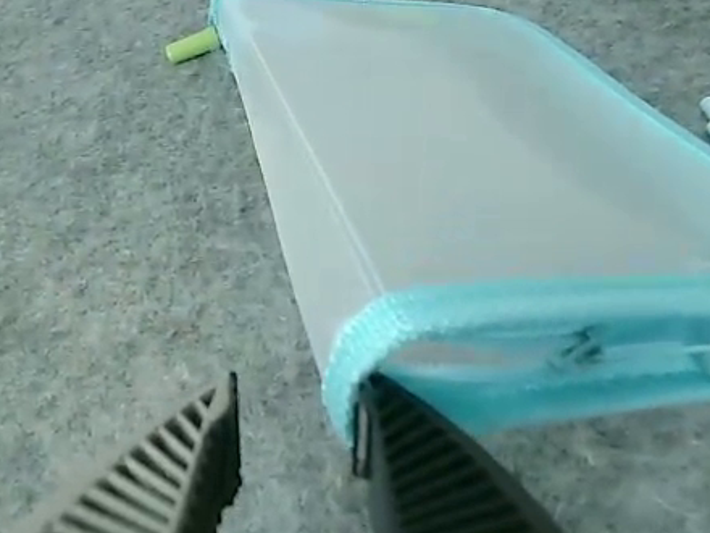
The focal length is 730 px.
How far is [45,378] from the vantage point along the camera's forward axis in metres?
0.25

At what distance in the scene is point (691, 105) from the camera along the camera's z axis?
0.28 metres

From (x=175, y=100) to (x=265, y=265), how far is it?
0.11 metres

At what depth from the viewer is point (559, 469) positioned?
209 millimetres

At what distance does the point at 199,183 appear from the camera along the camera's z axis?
29.5 centimetres

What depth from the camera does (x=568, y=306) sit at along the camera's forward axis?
11.9cm

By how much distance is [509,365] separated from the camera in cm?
12.5

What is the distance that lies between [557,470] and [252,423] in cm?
9.3

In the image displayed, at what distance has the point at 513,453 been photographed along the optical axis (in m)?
0.21

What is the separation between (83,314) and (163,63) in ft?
0.45

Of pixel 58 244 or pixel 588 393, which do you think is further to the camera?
pixel 58 244

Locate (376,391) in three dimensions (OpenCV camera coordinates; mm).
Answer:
(3, 20, 117)

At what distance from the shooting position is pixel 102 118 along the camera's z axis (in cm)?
32.8

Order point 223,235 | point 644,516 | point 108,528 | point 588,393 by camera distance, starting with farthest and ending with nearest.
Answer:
point 223,235 > point 644,516 > point 588,393 > point 108,528

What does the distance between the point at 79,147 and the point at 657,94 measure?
24.0 cm

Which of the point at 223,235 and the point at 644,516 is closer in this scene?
the point at 644,516

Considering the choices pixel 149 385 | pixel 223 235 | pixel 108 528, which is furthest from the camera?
pixel 223 235

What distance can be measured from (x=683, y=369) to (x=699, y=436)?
9.1 cm

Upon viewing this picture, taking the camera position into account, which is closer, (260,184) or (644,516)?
(644,516)

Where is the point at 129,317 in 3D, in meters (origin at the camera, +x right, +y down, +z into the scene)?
(-0.082, 0.019, 0.263)

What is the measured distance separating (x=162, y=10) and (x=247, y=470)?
0.25 m

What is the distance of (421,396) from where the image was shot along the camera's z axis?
12.5 cm

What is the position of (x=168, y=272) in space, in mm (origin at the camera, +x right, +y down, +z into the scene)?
(-70, 2, 271)
